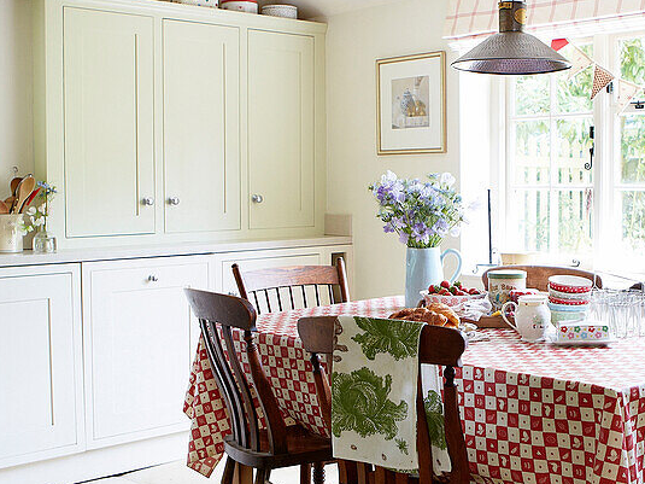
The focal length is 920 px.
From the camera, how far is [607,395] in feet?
6.25

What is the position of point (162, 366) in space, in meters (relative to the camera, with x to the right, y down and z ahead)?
(-0.72, 0.56, 4.27)

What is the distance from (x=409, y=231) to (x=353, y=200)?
1.96m

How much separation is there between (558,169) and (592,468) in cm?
237

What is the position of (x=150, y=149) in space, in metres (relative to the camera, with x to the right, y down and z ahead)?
(-0.80, -0.44, 4.40)

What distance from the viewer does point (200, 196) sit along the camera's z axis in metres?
4.59

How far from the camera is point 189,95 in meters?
4.52

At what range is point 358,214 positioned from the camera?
16.0 feet

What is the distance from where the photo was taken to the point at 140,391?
4.21 meters

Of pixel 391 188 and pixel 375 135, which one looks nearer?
pixel 391 188

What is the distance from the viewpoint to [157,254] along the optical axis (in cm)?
419

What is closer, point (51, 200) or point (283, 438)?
point (283, 438)

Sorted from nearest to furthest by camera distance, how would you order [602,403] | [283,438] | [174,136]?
[602,403], [283,438], [174,136]

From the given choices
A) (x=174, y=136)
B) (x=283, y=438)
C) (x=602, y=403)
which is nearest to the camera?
(x=602, y=403)

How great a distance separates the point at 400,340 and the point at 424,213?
0.89 meters

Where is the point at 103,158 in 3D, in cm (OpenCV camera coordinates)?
(-99, -38, 426)

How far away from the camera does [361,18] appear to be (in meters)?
4.81

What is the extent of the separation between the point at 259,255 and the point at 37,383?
118cm

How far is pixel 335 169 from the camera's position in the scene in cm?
503

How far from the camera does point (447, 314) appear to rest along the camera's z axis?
8.35 ft

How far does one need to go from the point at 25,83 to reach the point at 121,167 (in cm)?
54

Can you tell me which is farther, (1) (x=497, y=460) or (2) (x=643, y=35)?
(2) (x=643, y=35)

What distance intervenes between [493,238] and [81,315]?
195 centimetres
